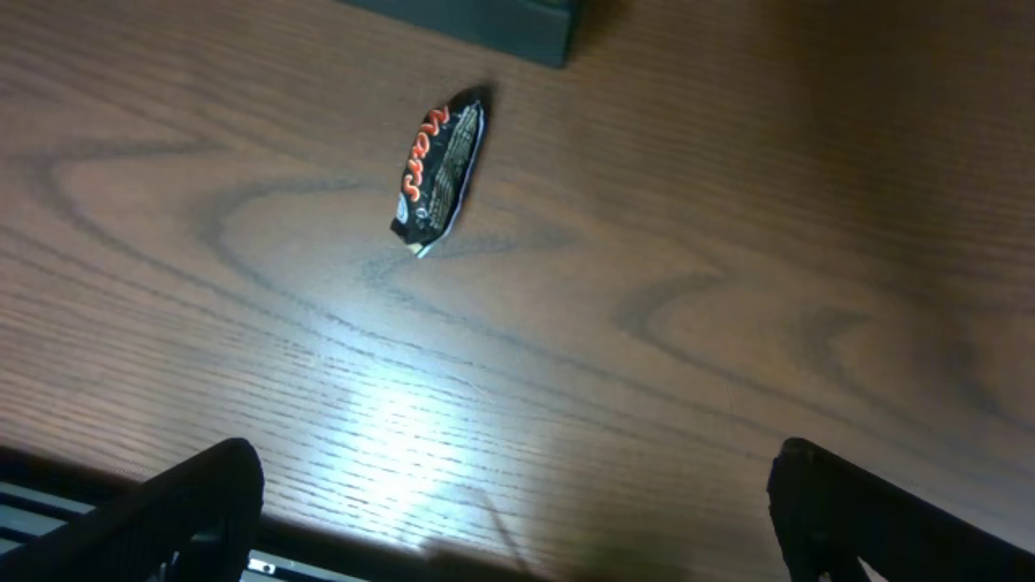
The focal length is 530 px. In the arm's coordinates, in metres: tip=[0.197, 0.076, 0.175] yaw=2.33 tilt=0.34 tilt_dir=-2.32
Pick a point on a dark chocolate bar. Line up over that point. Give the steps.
Dark chocolate bar: at (443, 152)
Where the gripper would land: (523, 324)
Gap right in the image ~ -0.037 m
Gap up in the image ~ 0.086 m
Image right, in the arm's axes = (cos(yaw), sin(yaw)) = (cos(2.33), sin(2.33)) = (-0.688, 0.725)
Image up, in the arm's axes = (-sin(yaw), cos(yaw)) = (-0.725, -0.688)
Move = gap right * image right + gap up * image up = -0.037 * (-0.688, 0.725) + 0.086 * (-0.725, -0.688) = (-0.037, -0.086) m
New position = tip + move = (0.197, 0.076) + (-0.037, -0.086) = (0.160, -0.010) m
Length of the move = sqrt((-0.037)**2 + (-0.086)**2) = 0.094 m
Already lined up (within 0.02 m)? 0.094 >= 0.02, so no
